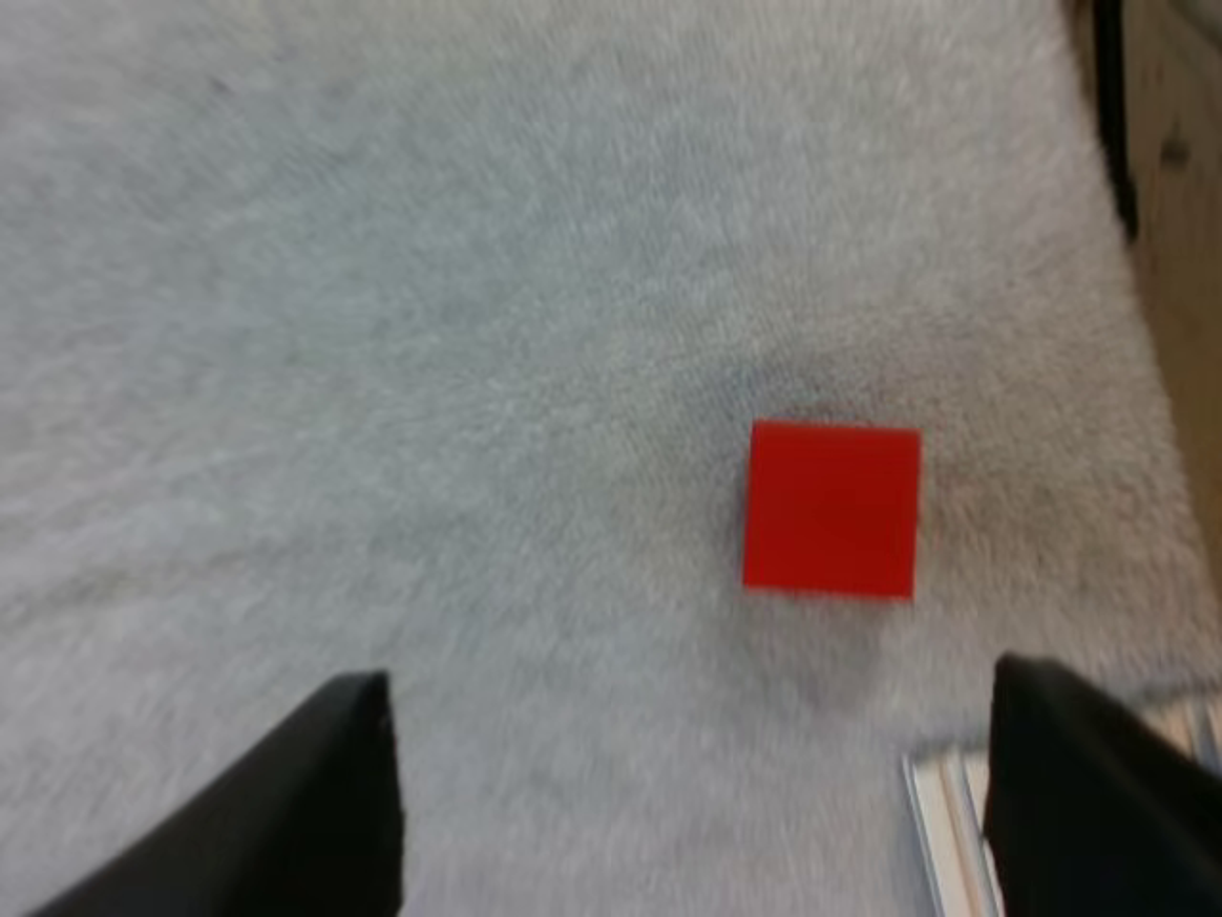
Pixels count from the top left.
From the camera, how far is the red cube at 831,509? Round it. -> 27 centimetres
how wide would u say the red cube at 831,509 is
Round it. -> 4 centimetres
